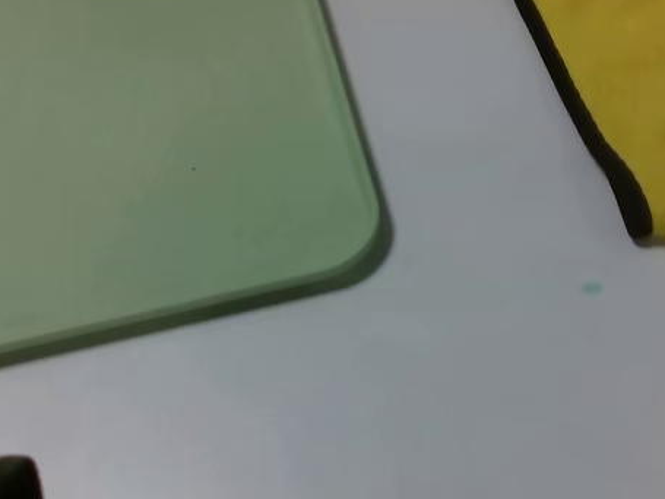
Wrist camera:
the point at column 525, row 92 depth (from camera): 47.2 cm
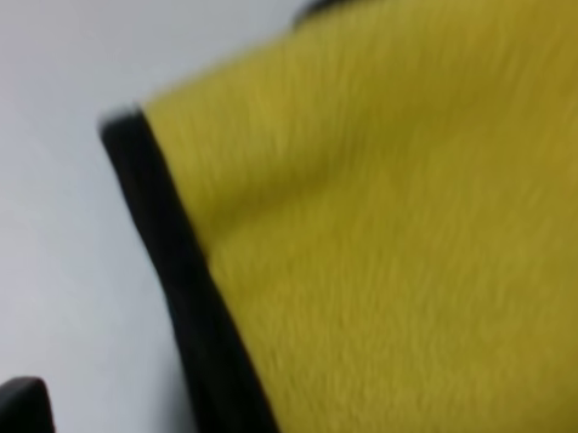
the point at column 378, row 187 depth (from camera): 17.0 cm
